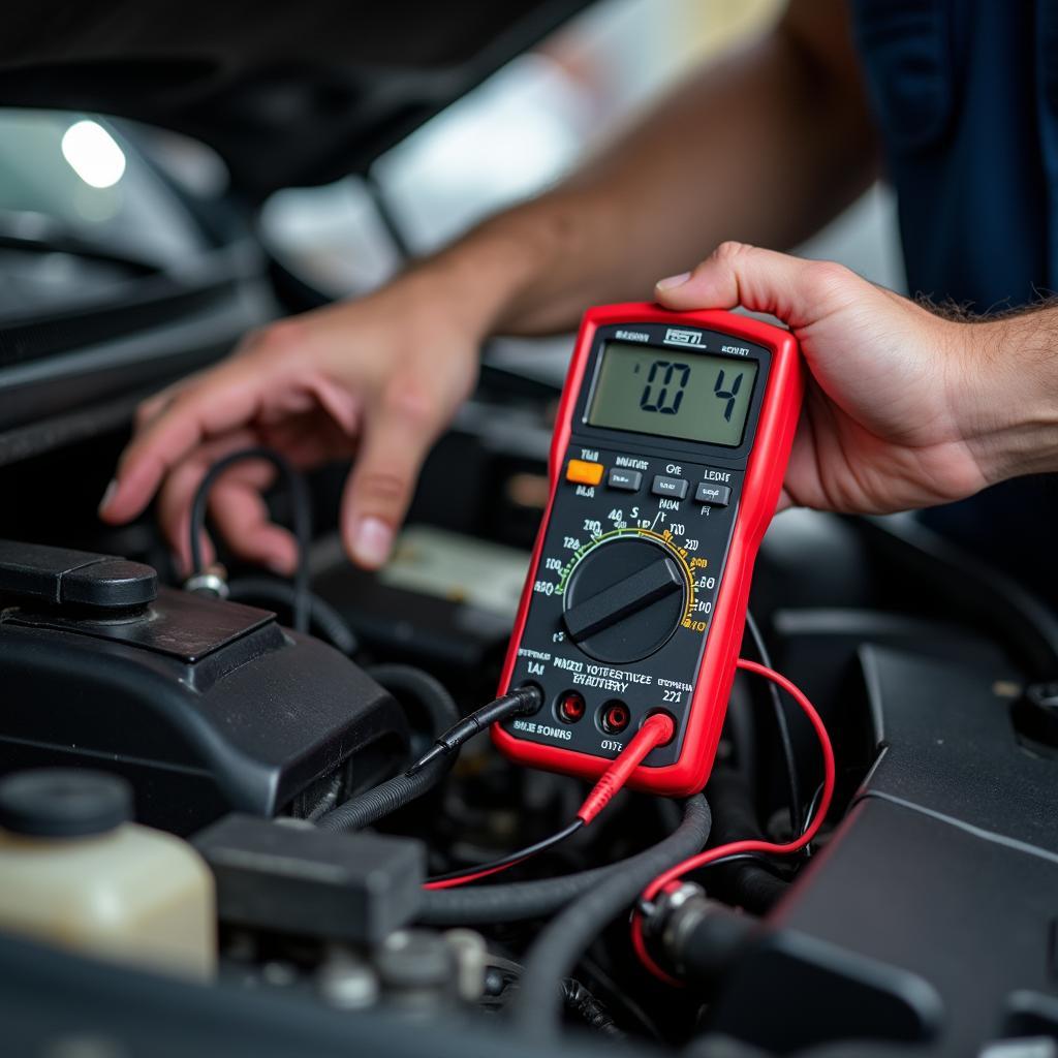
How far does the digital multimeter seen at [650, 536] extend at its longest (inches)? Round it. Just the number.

7

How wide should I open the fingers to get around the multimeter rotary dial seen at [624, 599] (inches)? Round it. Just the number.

2

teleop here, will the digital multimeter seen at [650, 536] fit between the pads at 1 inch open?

no

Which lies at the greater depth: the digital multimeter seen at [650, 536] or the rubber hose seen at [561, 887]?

digital multimeter

